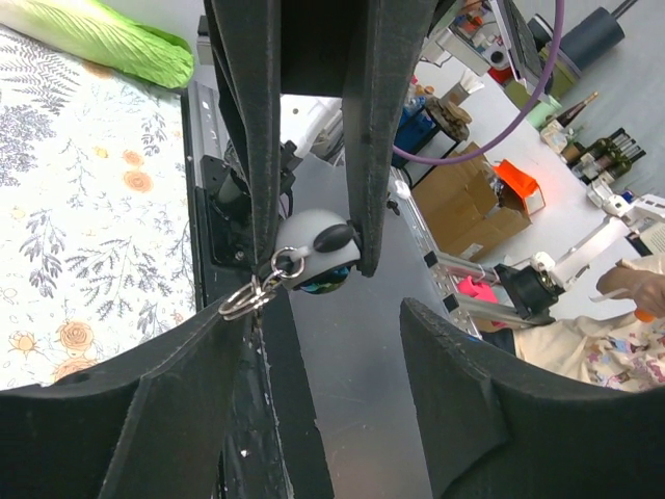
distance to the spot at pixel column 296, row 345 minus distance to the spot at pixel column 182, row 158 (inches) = -3.1
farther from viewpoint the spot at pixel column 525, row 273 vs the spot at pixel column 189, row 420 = spot at pixel column 525, row 273
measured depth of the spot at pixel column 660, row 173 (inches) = 79.6
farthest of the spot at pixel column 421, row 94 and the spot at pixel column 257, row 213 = spot at pixel column 421, row 94
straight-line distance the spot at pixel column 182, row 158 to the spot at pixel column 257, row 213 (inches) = 20.6
